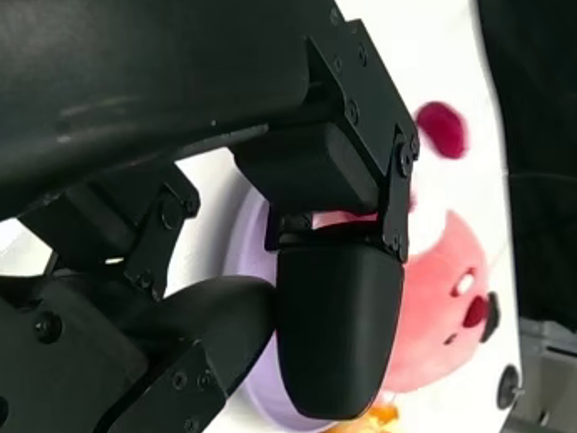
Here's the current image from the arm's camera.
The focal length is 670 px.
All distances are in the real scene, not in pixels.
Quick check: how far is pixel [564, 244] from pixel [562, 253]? I'd say 0.6 inches.
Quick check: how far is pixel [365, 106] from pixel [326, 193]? I'd say 0.7 inches.
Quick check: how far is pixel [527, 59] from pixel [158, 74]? I'd say 35.1 inches.
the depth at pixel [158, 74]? Depth: 2.9 inches.
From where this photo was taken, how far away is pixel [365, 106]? That's 4.8 inches.
